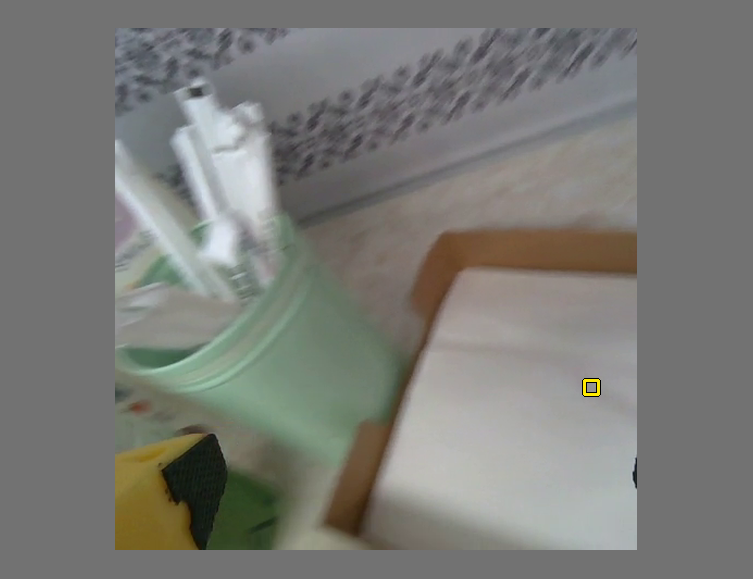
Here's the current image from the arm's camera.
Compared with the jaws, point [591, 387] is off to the right.
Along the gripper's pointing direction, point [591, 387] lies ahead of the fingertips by 5.3 inches.
